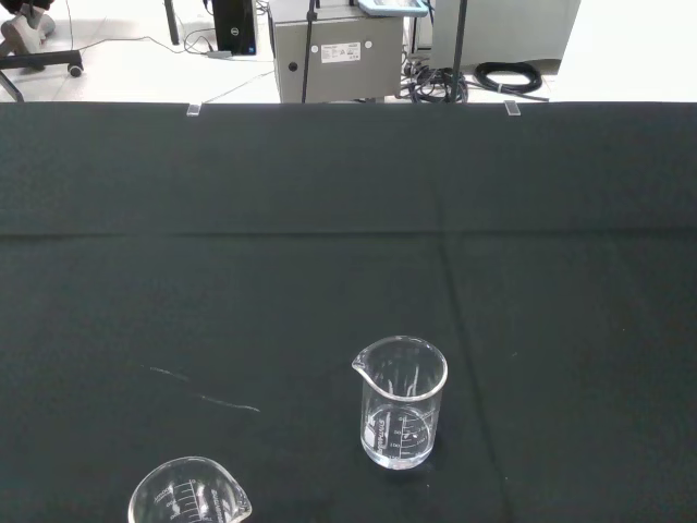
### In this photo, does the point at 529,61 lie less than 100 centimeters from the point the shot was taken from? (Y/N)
N

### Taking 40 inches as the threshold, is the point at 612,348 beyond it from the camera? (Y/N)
N

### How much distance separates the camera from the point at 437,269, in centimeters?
75.9 centimeters

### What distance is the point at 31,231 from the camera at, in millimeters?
790 millimeters

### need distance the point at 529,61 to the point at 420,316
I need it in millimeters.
2323 millimeters

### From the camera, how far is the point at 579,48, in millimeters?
1738 millimeters

